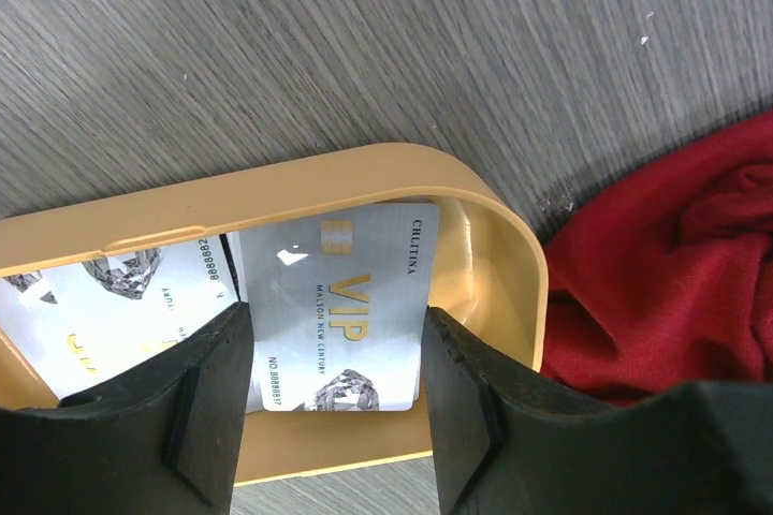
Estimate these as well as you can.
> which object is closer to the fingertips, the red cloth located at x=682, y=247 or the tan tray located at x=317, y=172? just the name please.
The tan tray
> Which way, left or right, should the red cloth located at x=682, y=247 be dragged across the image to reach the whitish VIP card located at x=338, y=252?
Left
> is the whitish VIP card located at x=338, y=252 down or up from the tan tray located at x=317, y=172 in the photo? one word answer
Down
